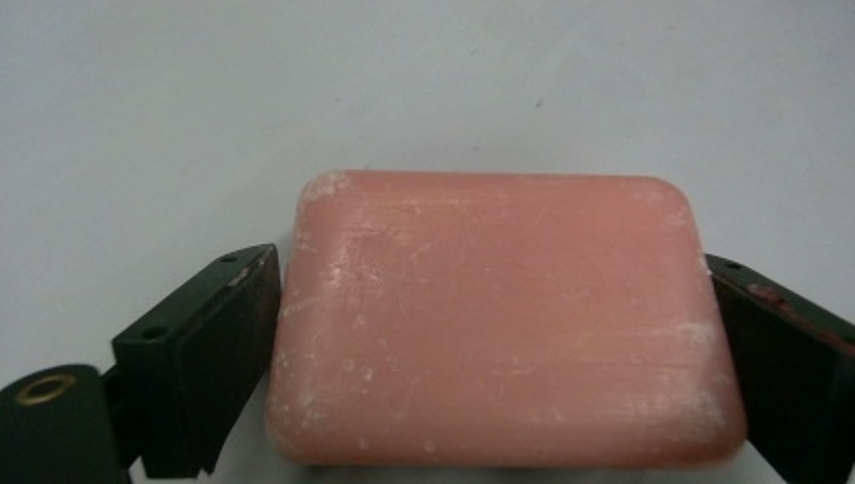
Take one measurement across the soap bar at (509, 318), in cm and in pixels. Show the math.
True size: about 6.8 cm
Endpoints: (280, 316), (721, 321)
Size in the image = sqrt((721 - 280)^2 + (321 - 316)^2) = 441 px
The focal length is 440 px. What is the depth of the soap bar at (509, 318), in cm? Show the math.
Distance = focal length * true size / size in the image = 440 * 6.8 / 441 = 6.8 cm
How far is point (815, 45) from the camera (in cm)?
13.6
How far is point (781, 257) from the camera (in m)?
0.108
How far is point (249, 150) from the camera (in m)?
0.119
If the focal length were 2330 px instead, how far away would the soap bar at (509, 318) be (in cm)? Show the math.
Distance = focal length * true size / size in the image = 2330 * 6.8 / 441 = 35.9 cm
